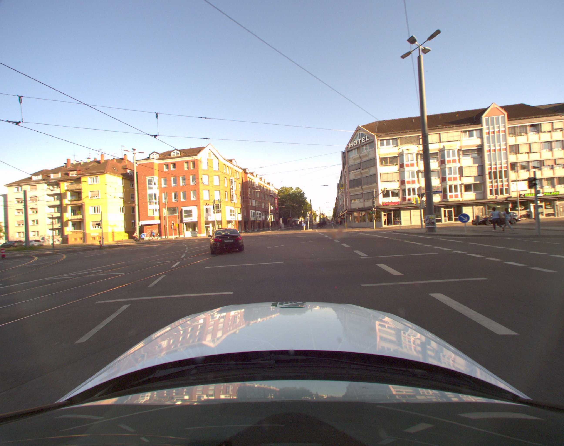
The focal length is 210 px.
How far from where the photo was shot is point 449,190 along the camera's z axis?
36410 millimetres

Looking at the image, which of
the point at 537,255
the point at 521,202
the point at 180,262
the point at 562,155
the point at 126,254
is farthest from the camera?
the point at 521,202

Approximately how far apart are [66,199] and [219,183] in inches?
1485

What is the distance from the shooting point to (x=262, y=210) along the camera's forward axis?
7279 centimetres

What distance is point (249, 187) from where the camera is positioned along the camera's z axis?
62.3 metres

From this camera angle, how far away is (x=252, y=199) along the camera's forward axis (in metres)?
64.3

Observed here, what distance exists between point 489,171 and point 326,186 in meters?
28.1

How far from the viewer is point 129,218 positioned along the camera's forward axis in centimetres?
5100

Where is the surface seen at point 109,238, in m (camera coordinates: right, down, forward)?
(-38.26, 3.60, 45.77)

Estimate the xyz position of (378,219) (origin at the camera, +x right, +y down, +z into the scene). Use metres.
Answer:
(17.18, -0.42, 39.03)

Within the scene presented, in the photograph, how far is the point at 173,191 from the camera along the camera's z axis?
1774 inches

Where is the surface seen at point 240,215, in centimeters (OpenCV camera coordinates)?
(-1208, -172, 5573)

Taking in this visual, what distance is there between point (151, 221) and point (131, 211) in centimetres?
1175

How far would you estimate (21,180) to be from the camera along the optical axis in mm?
62484

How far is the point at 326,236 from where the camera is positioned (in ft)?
69.5

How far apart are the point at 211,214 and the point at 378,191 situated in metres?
33.5

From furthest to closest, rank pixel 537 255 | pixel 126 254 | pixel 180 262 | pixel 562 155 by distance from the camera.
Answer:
pixel 562 155
pixel 126 254
pixel 180 262
pixel 537 255

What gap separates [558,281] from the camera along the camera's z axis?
4.57 m

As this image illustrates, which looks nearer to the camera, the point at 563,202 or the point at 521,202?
the point at 563,202

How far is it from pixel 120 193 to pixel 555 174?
3307 inches

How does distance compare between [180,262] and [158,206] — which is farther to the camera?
[158,206]

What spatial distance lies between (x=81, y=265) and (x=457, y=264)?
17.1 metres
